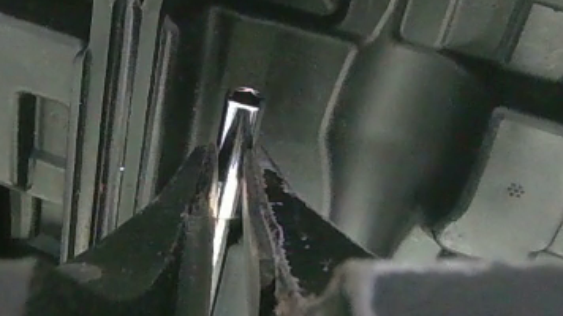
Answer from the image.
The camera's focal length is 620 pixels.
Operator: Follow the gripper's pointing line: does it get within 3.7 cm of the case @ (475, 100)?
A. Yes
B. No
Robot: B
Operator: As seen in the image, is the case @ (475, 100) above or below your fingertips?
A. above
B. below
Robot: A
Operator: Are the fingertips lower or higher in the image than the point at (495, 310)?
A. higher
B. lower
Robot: A
